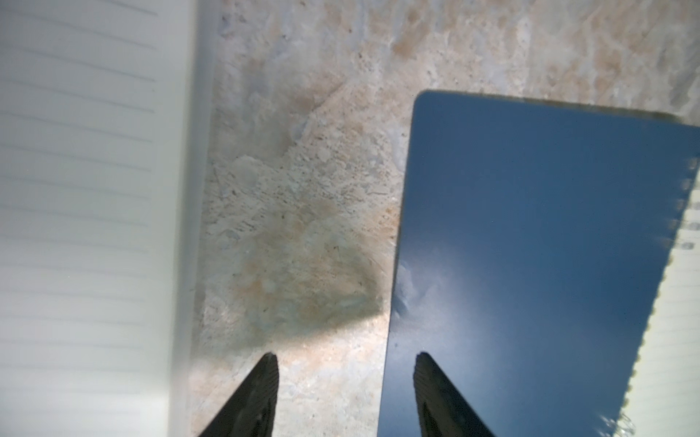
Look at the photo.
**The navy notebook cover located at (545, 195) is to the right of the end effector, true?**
Yes

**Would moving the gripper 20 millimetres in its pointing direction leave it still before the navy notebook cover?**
Yes

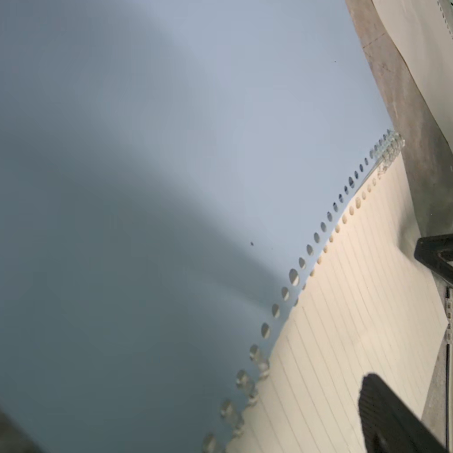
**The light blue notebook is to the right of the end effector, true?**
No

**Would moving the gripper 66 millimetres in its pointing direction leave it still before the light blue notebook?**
No

